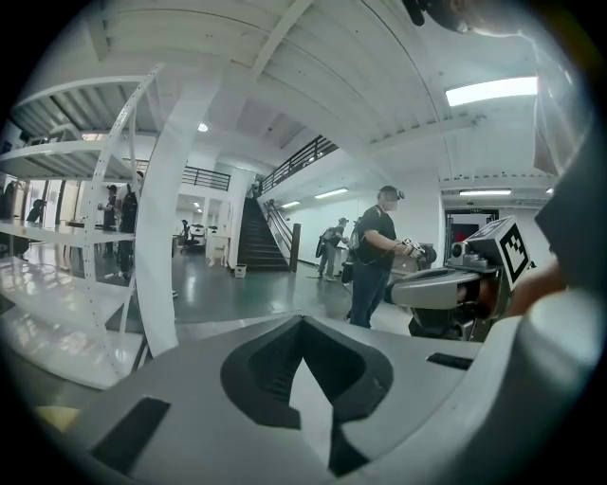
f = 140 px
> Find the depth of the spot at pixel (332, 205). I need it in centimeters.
448.8 cm.
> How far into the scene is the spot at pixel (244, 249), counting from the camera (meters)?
3.557 m.
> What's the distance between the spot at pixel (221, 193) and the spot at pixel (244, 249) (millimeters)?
3783 mm.
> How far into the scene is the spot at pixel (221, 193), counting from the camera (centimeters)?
565.3 cm.
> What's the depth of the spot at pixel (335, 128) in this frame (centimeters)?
170.5 cm.
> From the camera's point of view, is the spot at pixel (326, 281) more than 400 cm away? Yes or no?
No.
